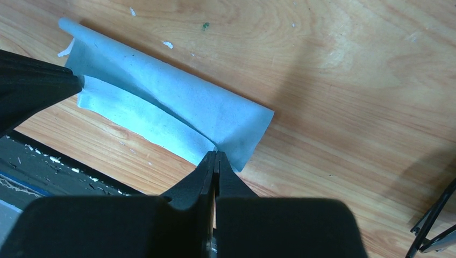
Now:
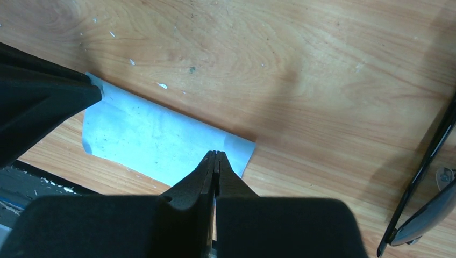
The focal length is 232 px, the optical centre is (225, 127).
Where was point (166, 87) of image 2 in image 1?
[172, 47]
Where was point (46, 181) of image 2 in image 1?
[31, 148]
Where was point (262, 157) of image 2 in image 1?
[276, 138]
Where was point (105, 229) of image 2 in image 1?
on the gripper
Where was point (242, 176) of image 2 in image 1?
[251, 159]
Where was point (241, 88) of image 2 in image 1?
[262, 54]
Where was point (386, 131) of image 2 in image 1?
[433, 120]
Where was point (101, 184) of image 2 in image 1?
[90, 156]
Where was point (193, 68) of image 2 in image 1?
[206, 24]
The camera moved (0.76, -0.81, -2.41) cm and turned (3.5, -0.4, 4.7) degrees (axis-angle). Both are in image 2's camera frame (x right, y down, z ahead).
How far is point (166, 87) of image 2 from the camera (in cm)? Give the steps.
Same point in image 1: (172, 47)
Lens distortion: small
With the camera's turn undone = (172, 47) rotated by (-3.5, 0.4, -4.7) degrees = (169, 67)
Disparity in y = 67 - 87 = -20 px
Pixels from centre = 67 - 127 = -60 px
Depth = (focal length * move down - pixels from centre * move ahead) / disparity = (232 * (-0.81) - (-60) * (-2.41)) / (-20) = (-187.92 - 144.6) / (-20) = -332.52 / (-20) = 16.6 cm
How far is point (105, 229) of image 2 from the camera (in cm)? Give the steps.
Same point in image 1: it moves with the camera, so can't triangulate
Estimated depth ≈ 3.0 cm
